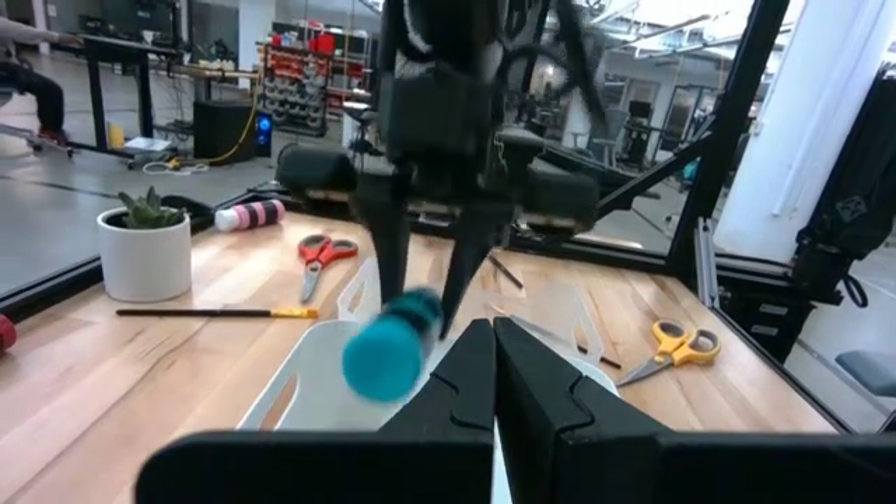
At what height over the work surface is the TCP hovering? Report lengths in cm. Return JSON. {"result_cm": 18.6}
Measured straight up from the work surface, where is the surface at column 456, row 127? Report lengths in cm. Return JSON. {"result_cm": 22.2}
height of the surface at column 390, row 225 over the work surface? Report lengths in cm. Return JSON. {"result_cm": 16.0}
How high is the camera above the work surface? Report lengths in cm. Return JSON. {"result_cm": 24.1}
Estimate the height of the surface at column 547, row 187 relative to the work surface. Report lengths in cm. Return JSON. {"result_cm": 19.7}
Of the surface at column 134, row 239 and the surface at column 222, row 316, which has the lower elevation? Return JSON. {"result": "surface at column 222, row 316"}
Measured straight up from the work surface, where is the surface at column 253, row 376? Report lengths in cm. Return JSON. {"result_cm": 0.0}
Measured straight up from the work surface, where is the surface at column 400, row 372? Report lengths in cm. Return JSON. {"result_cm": 13.3}
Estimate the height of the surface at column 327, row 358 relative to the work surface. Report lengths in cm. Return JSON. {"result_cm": 5.4}
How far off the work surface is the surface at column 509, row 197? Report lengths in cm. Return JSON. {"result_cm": 18.7}
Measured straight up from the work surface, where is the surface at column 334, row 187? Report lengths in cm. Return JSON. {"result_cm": 17.3}
